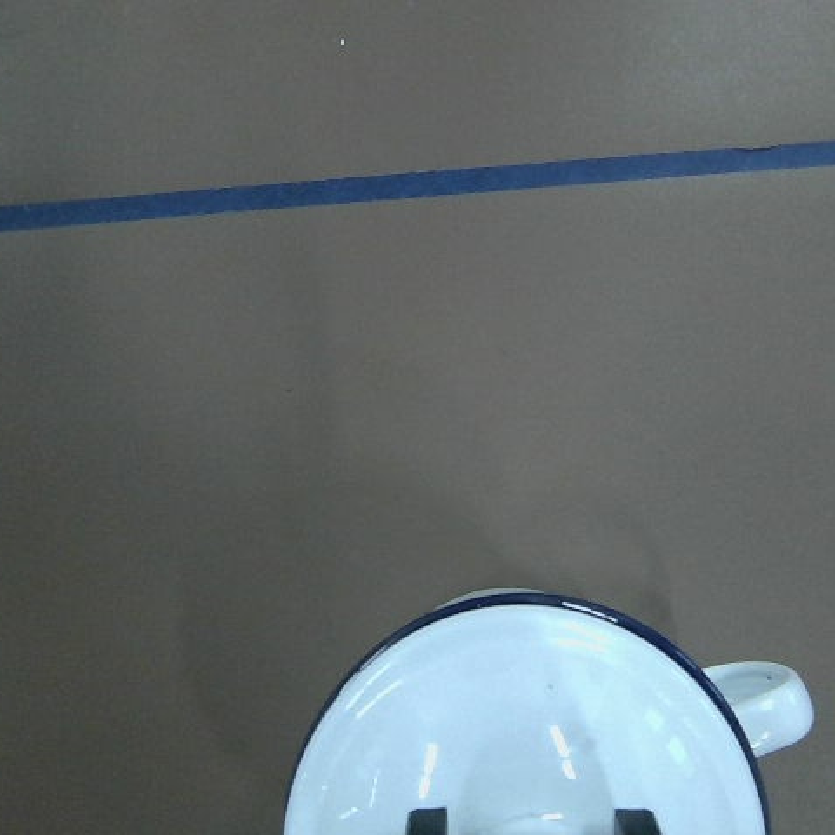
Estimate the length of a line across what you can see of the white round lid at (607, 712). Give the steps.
Actual span ≈ 13.5 cm
Edge pixels: (320, 712), (813, 712)
Apparent span = 813 - 320 = 493 px
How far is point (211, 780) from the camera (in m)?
0.280
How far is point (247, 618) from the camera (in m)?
0.287
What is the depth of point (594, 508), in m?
0.291
